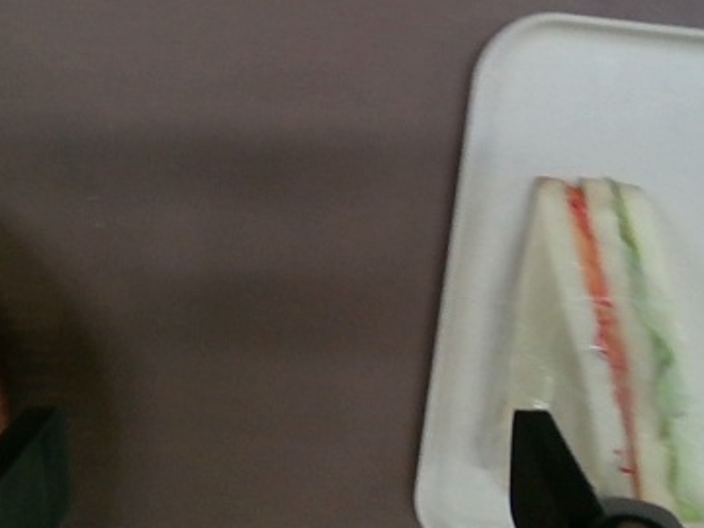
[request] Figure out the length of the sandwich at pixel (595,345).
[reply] It comes to about 13.5 cm.
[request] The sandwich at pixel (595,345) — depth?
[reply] Its depth is about 29.6 cm.
